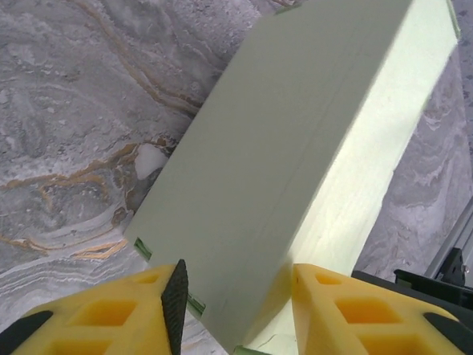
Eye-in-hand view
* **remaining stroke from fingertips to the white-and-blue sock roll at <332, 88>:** white-and-blue sock roll not found
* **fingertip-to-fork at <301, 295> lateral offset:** no fork in view
